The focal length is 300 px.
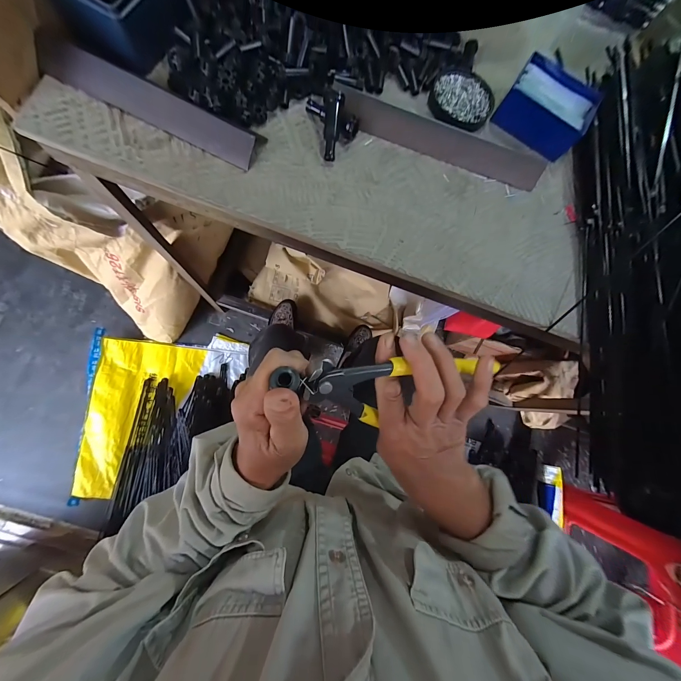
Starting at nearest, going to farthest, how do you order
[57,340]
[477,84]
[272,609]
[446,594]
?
[272,609], [446,594], [477,84], [57,340]

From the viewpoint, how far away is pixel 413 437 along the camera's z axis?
223 mm

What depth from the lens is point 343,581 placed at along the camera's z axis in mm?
211

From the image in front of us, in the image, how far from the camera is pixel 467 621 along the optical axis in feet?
0.691

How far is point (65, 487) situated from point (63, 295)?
65.5cm

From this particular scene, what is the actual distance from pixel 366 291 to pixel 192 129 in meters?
0.772

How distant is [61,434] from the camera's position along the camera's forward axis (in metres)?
1.022

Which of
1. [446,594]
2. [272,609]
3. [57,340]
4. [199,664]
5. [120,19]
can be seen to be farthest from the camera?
[57,340]

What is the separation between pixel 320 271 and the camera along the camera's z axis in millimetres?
964

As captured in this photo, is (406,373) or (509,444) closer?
(406,373)

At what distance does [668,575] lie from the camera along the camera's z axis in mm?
719

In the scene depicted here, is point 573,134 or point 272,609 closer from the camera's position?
point 272,609

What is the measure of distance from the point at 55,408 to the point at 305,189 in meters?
1.238

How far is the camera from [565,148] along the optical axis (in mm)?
397

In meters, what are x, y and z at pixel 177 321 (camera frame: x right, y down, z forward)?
(-0.529, -0.062, 0.964)

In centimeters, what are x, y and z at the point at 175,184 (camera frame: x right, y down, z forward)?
(-18.0, -17.0, 32.5)

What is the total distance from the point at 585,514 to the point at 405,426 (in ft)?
3.617

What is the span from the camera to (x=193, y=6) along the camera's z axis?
1.105ft

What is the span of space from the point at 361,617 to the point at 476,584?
112mm

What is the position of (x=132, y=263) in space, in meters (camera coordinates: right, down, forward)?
(-0.489, -0.180, 0.699)

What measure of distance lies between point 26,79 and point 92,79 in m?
0.064

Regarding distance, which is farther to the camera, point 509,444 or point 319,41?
point 509,444

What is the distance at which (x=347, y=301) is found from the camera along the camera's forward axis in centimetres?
106.9
